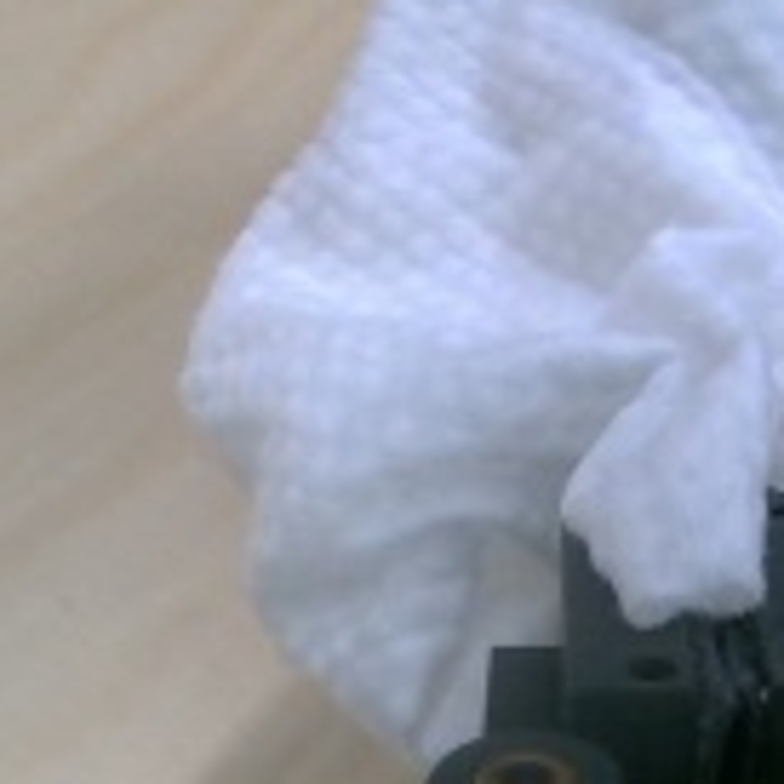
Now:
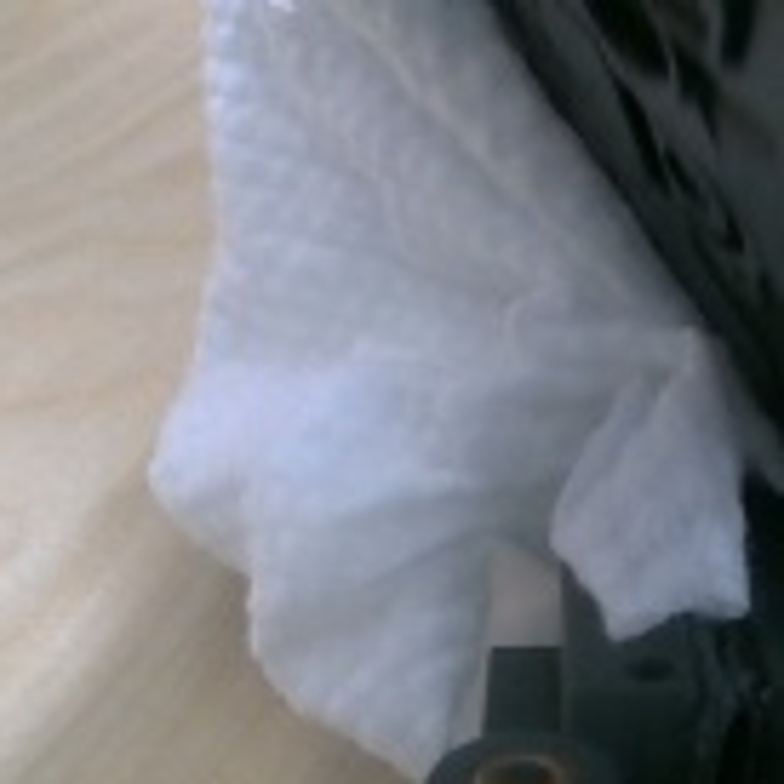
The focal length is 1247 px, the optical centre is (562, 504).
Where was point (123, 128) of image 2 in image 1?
hidden
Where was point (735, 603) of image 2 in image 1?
on the gripper
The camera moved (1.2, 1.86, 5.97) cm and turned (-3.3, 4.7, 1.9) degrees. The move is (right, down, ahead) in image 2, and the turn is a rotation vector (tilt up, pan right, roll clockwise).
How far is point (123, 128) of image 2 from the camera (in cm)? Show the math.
In image 1: hidden, so can't triangulate
Depth: about 19.1 cm
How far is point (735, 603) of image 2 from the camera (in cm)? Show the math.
In image 1: it moves with the camera, so can't triangulate
Depth: about 8.6 cm
